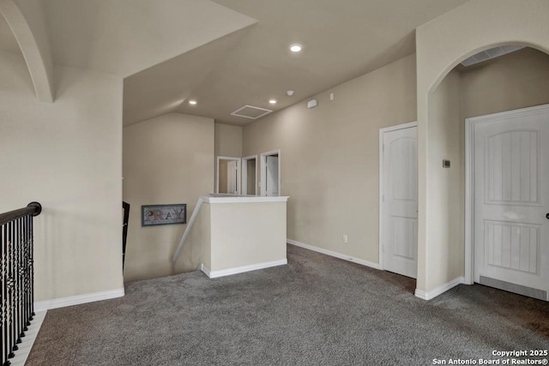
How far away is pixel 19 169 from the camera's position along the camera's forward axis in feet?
8.42

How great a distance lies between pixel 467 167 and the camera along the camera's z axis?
3393mm

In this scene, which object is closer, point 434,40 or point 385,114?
point 434,40

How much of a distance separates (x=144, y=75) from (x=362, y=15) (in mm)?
2459

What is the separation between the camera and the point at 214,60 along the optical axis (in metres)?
3.55

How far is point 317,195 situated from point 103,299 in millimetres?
3494

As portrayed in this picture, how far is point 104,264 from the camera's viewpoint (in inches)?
115

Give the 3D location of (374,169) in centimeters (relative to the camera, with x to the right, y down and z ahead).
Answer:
(146, -20, 403)

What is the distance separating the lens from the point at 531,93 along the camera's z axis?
2941 mm

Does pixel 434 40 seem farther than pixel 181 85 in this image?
No

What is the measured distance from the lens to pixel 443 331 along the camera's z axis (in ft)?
7.45

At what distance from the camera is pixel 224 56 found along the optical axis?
3.56 meters

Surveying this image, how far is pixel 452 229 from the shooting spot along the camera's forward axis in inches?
131

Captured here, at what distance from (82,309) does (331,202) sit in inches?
142

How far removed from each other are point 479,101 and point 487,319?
2.43 m

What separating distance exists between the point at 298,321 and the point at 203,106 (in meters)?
4.75

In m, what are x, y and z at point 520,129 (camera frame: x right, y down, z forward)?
(2.70, -0.59, 3.04)

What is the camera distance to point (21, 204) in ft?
8.43

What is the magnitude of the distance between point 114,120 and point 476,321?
401cm

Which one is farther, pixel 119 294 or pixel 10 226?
pixel 119 294

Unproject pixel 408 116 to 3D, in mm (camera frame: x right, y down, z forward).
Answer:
(1751, -873, 3604)

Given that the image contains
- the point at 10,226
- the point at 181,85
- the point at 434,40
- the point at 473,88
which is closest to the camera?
the point at 10,226

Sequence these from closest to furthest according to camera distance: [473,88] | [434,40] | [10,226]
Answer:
[10,226]
[434,40]
[473,88]
